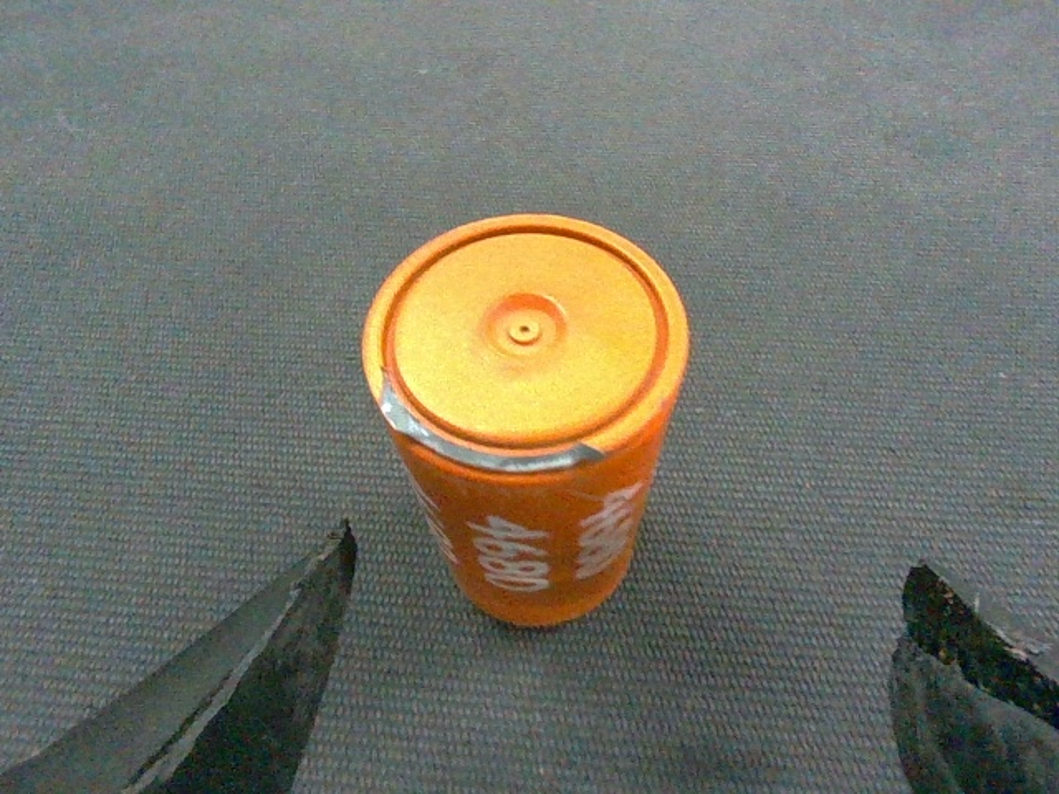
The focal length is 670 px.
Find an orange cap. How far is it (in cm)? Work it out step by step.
Location: (527, 334)
Endpoints: (364, 334), (687, 334)
Span in the image = 687 − 364 = 323 px
True span ≈ 4.5 cm
Distance from the camera = focal length × true span / span in the image = 670 × 4.5 / 323 = 9.3 cm
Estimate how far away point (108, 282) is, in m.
0.21
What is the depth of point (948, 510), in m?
0.17
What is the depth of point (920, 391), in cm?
18.9
